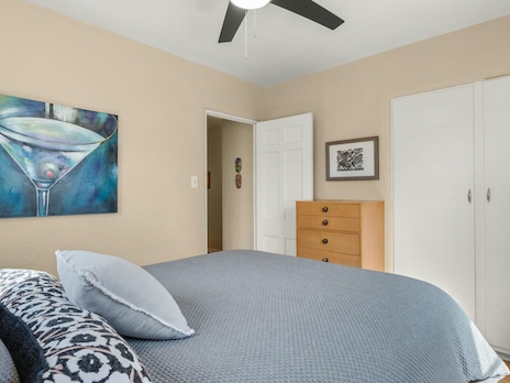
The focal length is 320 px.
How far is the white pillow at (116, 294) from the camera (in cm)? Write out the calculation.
Edges: (54, 252), (188, 336)
Physical size ≈ 43.6 cm
Apparent size = √((188 - 54)² + (336 - 252)²) = 158 px
Depth = focal length · physical size / apparent size = 320 · 43.6 / 158 = 88.3 cm
